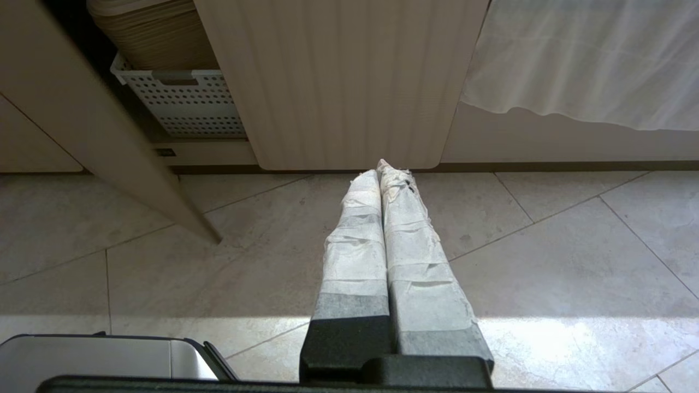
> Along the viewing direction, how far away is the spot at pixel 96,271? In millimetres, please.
759 millimetres.
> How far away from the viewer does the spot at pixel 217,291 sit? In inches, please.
28.7 inches.
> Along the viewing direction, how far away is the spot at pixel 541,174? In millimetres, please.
858 millimetres.
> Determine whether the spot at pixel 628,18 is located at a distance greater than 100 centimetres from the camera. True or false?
False.
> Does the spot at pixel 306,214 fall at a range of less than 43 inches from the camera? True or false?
True.
